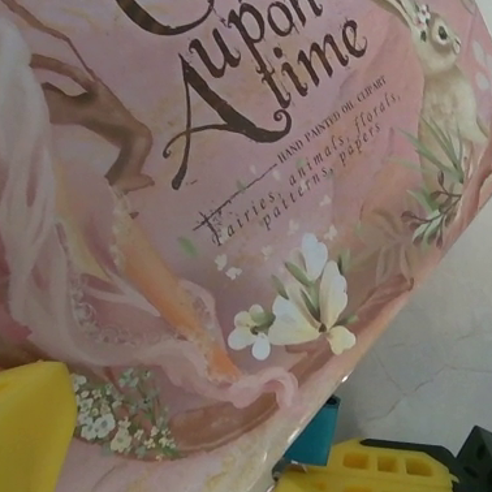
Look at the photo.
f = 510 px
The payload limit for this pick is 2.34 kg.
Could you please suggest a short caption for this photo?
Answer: Pink fairy-tale cover seen up close
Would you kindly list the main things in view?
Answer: Pink illustrated item, yellow and black gripper parts, teal object, grey surface
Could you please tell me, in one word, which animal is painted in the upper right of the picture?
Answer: Rabbit
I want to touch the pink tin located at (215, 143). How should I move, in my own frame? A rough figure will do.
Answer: Left: 20 mm, up: 32 mm and forward: 42 mm
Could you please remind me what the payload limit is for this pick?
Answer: The payload limit for this pick is 2.34 kg.
